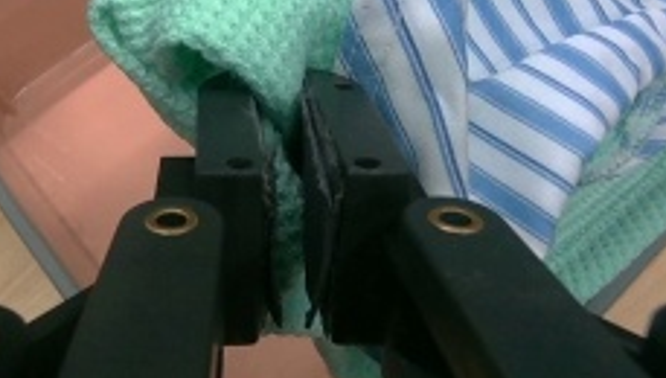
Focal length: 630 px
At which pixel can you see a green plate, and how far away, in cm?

I can't see the green plate here.

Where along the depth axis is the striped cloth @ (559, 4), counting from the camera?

~14.3 cm

